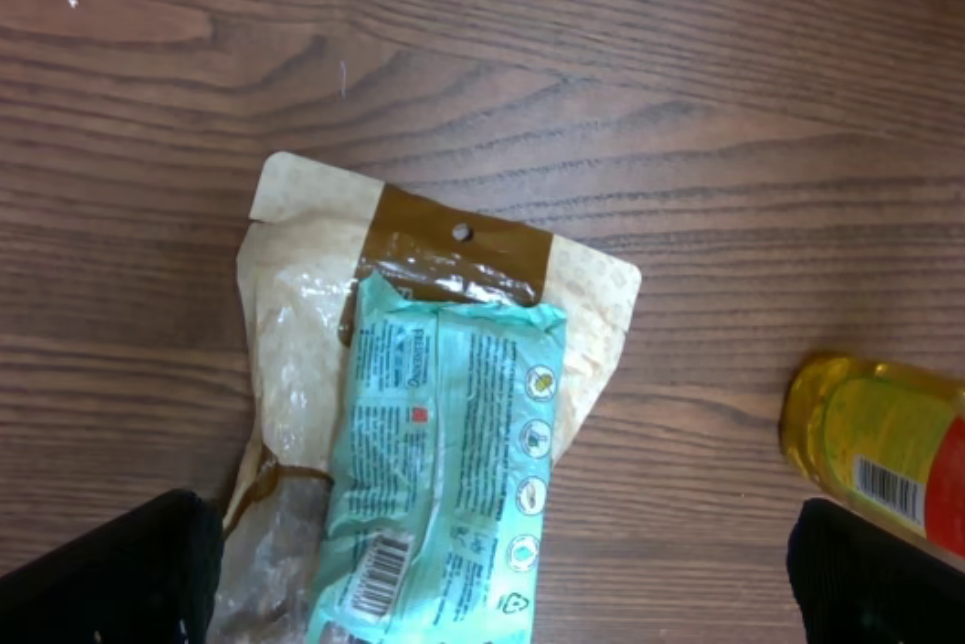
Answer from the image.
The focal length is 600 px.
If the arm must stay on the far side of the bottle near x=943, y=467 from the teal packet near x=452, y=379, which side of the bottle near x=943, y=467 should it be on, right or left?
Right.
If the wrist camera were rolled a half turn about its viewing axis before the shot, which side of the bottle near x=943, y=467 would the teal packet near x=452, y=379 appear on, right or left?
Right.
